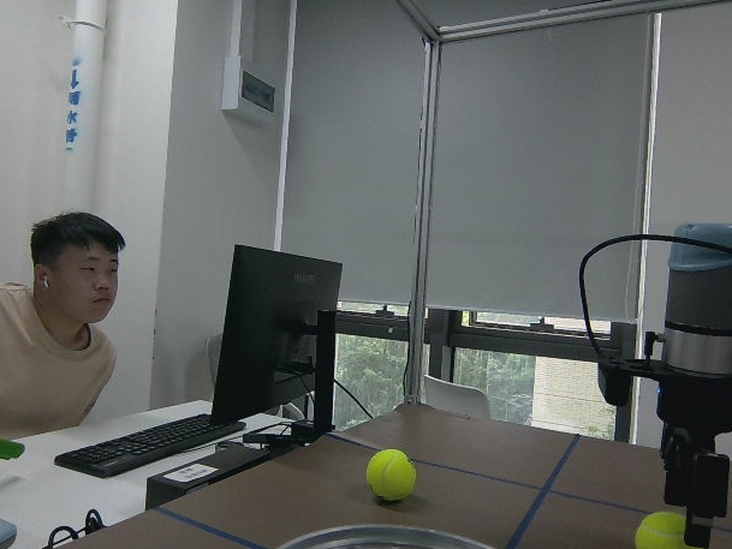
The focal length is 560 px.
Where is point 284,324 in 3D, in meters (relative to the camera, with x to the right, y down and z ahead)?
(-0.166, 0.103, 1.130)

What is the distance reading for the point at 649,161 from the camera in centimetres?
226.4

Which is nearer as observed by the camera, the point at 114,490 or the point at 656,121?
the point at 114,490

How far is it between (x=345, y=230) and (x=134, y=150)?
42.17 inches

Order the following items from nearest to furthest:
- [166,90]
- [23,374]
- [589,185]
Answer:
[23,374] < [166,90] < [589,185]

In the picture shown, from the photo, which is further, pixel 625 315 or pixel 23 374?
pixel 625 315

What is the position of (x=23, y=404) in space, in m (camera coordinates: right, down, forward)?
(-0.790, 0.300, 1.271)

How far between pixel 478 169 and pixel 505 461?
180.2cm

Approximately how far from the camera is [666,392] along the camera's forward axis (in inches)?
22.15

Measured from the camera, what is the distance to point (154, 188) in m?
2.203

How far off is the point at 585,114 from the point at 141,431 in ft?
6.885

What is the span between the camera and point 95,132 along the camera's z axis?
225.4 cm

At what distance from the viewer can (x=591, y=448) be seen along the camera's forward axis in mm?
1076

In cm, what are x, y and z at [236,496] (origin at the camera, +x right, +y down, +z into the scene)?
(-17.2, 29.4, 73.2)

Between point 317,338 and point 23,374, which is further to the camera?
point 23,374

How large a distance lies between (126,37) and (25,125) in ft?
1.875

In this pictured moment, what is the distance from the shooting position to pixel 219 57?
2.431 meters

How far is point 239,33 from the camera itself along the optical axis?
2.494 meters

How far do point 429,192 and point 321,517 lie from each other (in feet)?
2.838

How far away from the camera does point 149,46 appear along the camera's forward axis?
2.235 meters

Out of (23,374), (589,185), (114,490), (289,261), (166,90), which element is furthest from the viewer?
(589,185)

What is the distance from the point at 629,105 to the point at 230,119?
67.11 inches

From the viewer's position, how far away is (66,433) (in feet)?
4.159
